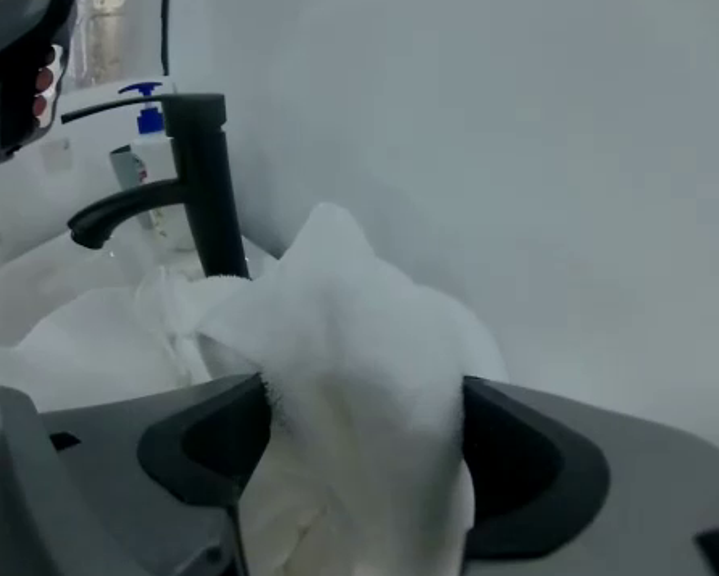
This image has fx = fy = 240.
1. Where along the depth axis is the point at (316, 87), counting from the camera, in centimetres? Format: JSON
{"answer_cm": 16.4}
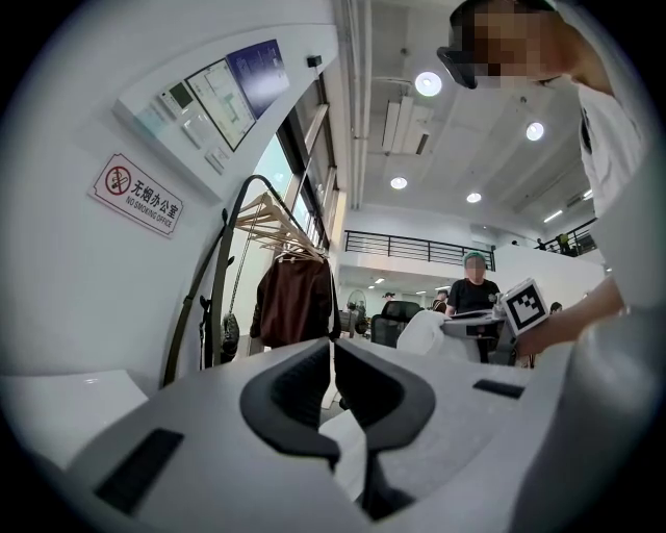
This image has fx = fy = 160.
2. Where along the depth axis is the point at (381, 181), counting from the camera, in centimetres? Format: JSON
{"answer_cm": 492.9}
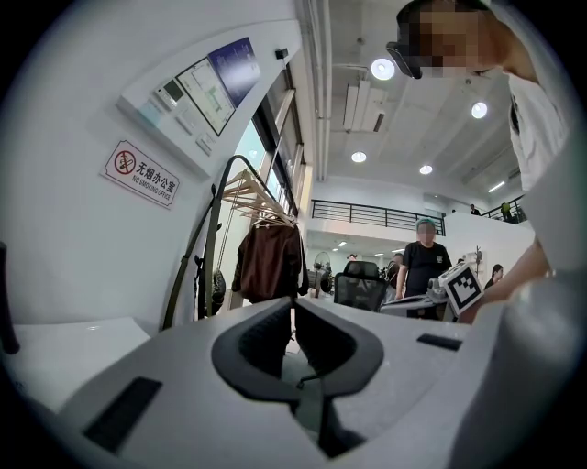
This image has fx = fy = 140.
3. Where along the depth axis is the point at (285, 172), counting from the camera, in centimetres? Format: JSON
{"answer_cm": 239.4}
